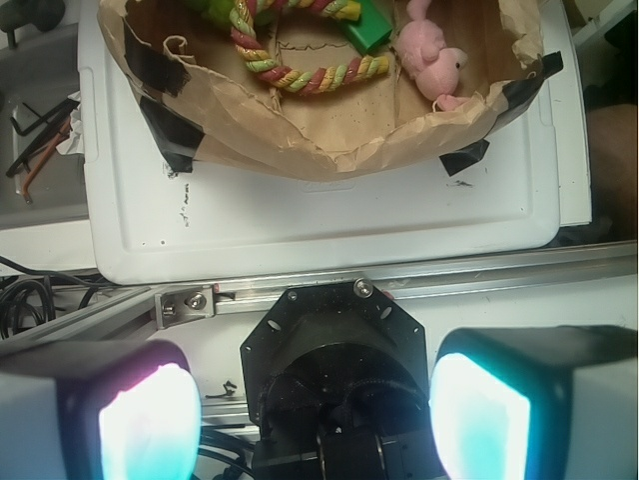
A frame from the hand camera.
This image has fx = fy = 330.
[request] Does this frame include the metal rail? Reply YES or NO.
[reply] YES
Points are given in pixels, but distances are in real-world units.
[request] Judging from the image, how far is the point at <347, 247> from the point at <173, 172>?
[reply] 0.165 metres
